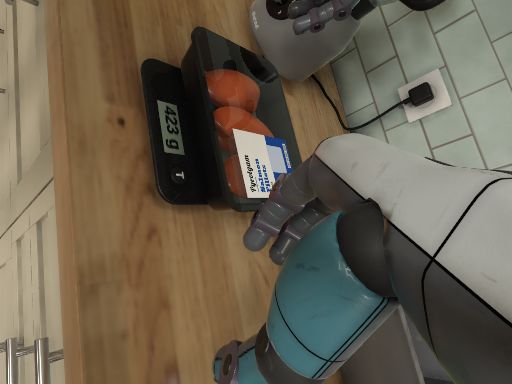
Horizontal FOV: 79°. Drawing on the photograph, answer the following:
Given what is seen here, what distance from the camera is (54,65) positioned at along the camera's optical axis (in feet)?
0.972

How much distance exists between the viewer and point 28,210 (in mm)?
514

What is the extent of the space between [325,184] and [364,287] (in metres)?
0.052

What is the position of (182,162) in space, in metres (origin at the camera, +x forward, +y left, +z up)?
(0.328, 0.078, 0.031)

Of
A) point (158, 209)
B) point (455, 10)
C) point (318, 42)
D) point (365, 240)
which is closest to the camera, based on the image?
point (365, 240)

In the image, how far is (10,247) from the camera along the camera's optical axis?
60.2 centimetres

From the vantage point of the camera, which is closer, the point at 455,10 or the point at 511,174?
the point at 511,174

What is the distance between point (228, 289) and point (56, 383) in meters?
0.286

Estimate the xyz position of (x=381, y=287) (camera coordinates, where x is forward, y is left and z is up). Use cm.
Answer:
(9.1, -3.7, -2.8)

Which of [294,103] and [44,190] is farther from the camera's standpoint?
[294,103]

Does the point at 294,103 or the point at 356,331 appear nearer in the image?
the point at 356,331

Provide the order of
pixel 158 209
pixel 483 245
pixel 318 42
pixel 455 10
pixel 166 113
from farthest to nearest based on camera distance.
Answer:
pixel 455 10, pixel 318 42, pixel 166 113, pixel 158 209, pixel 483 245

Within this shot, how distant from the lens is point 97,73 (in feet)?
1.011

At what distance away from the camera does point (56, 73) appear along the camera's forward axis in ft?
0.954

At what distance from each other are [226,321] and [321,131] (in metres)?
0.438

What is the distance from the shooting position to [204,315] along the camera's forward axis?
0.312 m

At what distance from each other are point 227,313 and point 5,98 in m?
0.725

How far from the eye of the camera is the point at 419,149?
64.6cm

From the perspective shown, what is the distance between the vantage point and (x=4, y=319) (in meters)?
0.660

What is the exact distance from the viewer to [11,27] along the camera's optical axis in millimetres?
670

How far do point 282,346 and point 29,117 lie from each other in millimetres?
650

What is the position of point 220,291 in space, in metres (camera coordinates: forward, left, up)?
(0.335, 0.038, -0.108)

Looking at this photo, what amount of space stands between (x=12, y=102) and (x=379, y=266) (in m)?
0.794
